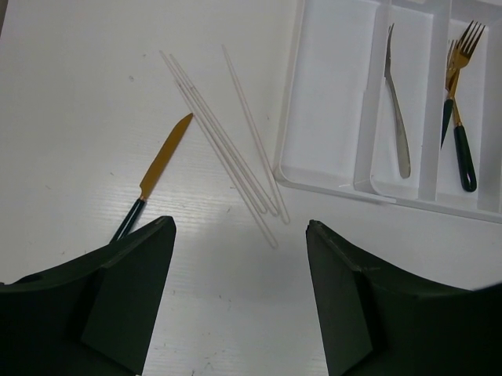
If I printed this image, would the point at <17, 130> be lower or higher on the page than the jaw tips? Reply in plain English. In the image, the point at <17, 130> appears higher than the jaw tips.
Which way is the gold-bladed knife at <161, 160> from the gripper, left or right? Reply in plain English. To reach the gold-bladed knife at <161, 160>, the hand has to go left.
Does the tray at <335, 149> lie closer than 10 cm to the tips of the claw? no
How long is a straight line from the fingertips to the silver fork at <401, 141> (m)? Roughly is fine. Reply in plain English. Measured at the fingertips, my distance to the silver fork at <401, 141> is 0.31 m.
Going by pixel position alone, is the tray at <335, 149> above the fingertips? Yes.
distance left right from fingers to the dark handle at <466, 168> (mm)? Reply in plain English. Measured left/right from the fingertips, the dark handle at <466, 168> sits 269 mm right.
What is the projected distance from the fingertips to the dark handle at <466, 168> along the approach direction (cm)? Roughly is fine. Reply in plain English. The axial distance from the jaws to the dark handle at <466, 168> is 18 cm.
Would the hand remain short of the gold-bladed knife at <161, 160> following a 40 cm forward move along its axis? no
